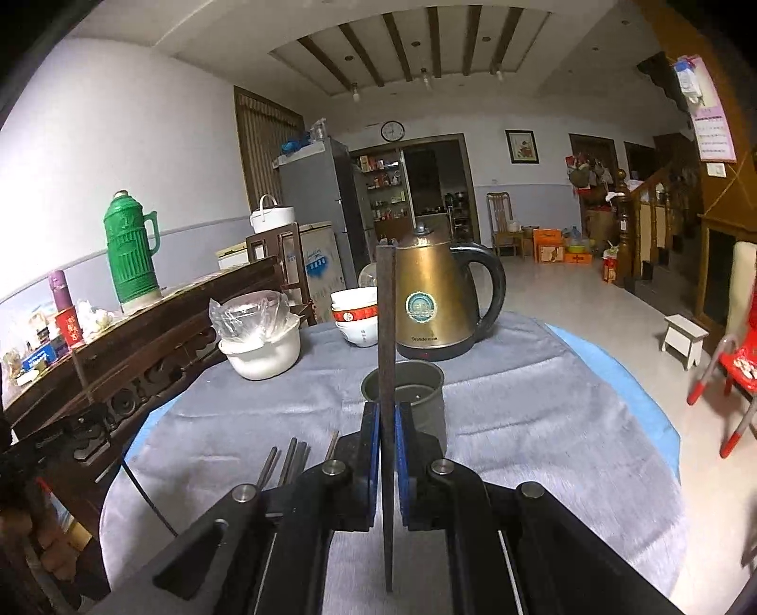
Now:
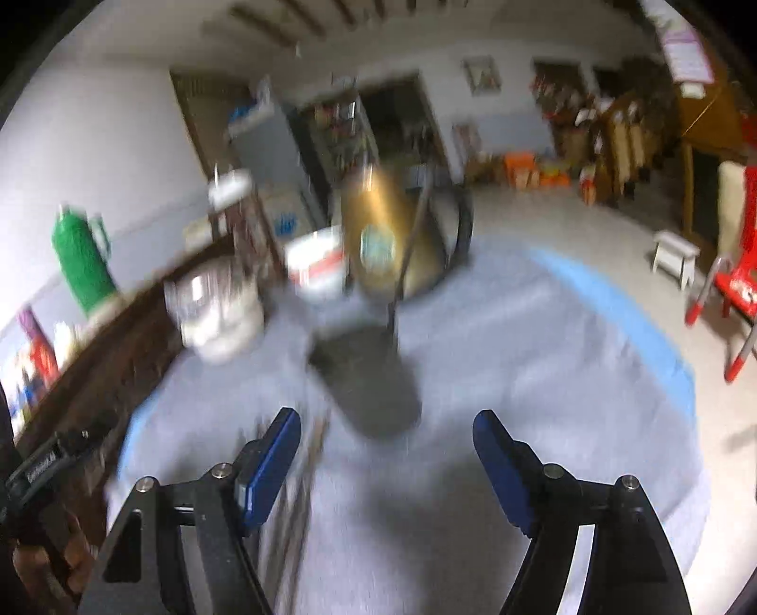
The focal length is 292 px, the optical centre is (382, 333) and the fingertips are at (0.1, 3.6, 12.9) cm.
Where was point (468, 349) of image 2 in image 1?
[490, 401]
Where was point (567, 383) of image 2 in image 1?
[572, 436]
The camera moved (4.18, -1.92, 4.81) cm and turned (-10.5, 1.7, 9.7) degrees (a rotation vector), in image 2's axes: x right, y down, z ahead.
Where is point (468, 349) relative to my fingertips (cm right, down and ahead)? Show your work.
Match in image 1: (490, 401)
Lens distortion: too large to triangulate
Estimated depth ≈ 33.1 cm
Right of the camera ≈ 10.0 cm
Down from the camera ≈ 1.8 cm
Offset = (right, down, depth) - fingertips = (10.0, 1.8, 33.1) - (0.1, 3.6, 12.9) = (9.9, -1.8, 20.2) cm
Would closing now pinch that exact spot? no
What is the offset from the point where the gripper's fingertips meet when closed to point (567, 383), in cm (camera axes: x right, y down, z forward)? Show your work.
Match in image 1: (572, 436)
Lens distortion: too large to triangulate
Estimated depth ≈ 24.3 cm
Right of the camera ≈ 18.3 cm
Down from the camera ≈ 5.0 cm
Offset = (right, down, depth) - fingertips = (18.3, 5.0, 24.3) - (0.1, 3.6, 12.9) = (18.2, 1.4, 11.4) cm
Would closing now pinch that exact spot? no
